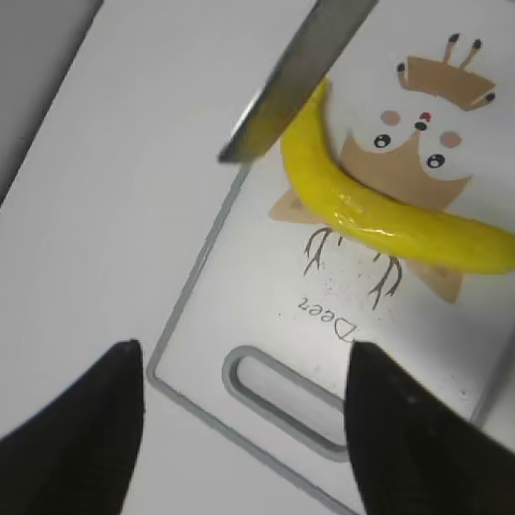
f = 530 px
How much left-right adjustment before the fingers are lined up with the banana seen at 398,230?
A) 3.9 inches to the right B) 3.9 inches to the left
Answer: A) 3.9 inches to the right
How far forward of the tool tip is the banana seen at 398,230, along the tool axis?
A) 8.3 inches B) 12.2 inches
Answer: A) 8.3 inches
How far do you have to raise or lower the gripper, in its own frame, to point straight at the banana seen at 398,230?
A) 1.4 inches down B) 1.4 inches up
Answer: A) 1.4 inches down
